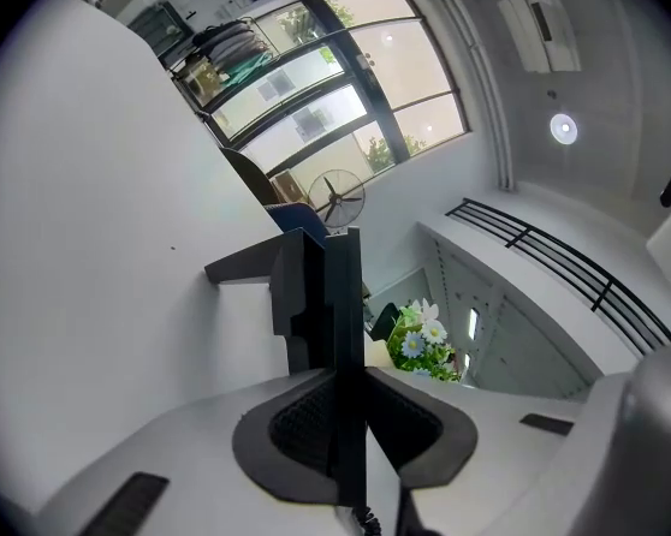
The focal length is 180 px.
Q1. In three-dimensional space, how far apart are the spot at pixel (470, 301) and the spot at pixel (429, 267)?
A1. 4.3 feet

Q2. Could you check if the spot at pixel (423, 231) is closer to the camera than 5.2 feet? Reply YES or NO.
A2. NO

Q3. Give the depth of the spot at pixel (470, 301) relative to the camera.
A3. 10.7 feet

Q4. I'd like the distance from the camera to the spot at pixel (429, 267).
A4. 13.8 feet

